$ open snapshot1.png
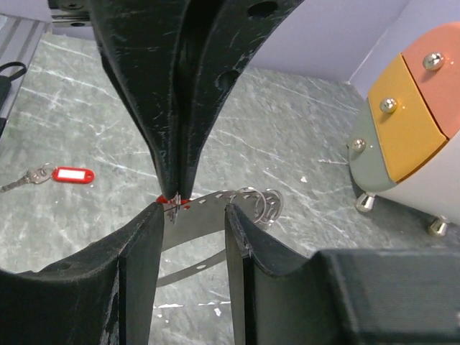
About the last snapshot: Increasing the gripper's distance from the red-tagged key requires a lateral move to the right.
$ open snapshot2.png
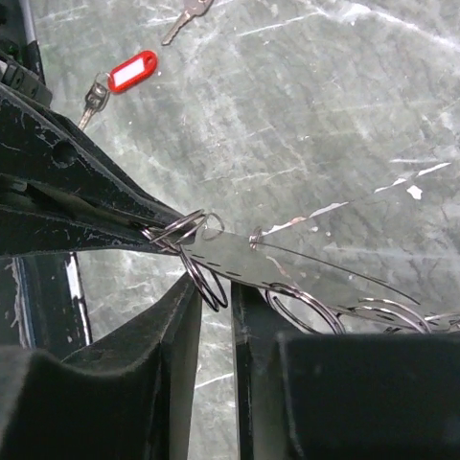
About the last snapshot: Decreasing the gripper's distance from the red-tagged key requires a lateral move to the left.
